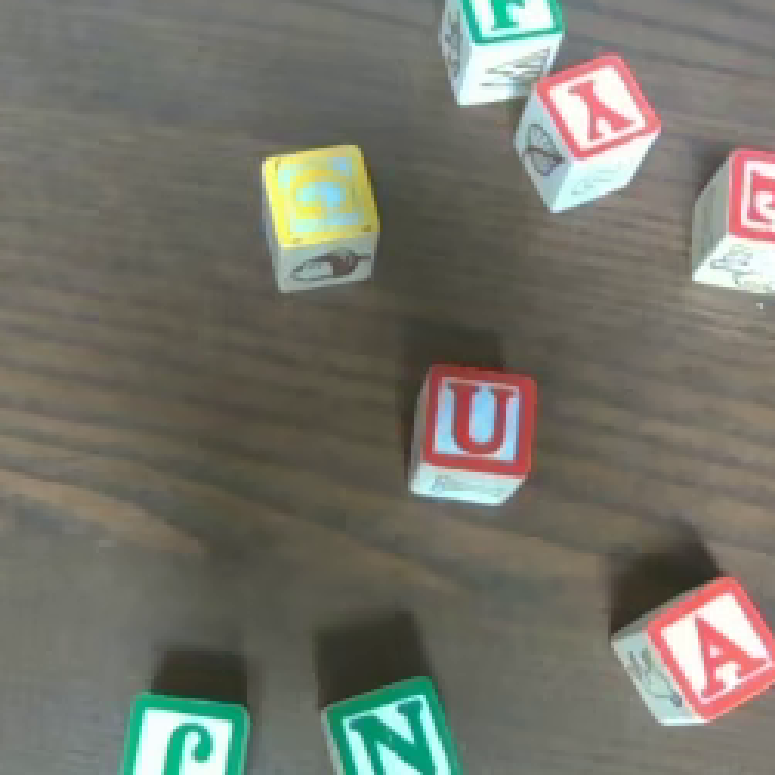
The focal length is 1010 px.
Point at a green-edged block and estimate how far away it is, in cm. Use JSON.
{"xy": [390, 736], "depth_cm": 25.8}
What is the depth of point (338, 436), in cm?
30.9
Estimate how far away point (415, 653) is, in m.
0.294
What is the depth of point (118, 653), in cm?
29.2
